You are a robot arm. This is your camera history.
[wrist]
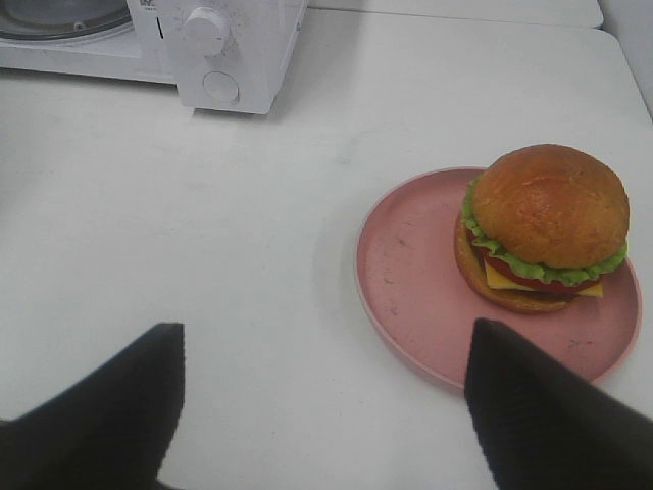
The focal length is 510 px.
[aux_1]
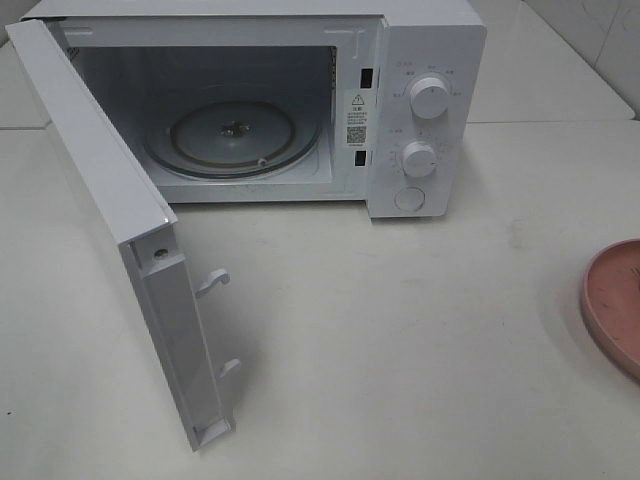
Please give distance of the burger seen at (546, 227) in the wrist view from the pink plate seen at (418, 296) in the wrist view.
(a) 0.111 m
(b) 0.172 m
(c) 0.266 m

(a) 0.111 m

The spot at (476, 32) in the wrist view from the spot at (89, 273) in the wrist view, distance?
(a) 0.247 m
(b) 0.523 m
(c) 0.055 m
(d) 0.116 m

(b) 0.523 m

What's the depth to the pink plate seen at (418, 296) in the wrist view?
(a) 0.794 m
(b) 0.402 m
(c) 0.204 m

(b) 0.402 m

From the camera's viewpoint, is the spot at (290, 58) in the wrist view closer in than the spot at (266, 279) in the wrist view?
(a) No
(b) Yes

(a) No

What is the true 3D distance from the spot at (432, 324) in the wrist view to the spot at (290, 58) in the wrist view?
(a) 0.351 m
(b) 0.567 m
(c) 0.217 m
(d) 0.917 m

(a) 0.351 m

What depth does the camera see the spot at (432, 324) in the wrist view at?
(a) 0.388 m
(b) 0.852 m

(a) 0.388 m

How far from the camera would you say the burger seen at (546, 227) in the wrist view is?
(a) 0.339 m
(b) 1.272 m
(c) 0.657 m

(a) 0.339 m

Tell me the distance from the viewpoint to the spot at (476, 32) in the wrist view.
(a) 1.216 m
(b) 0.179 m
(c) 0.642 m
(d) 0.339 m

(c) 0.642 m

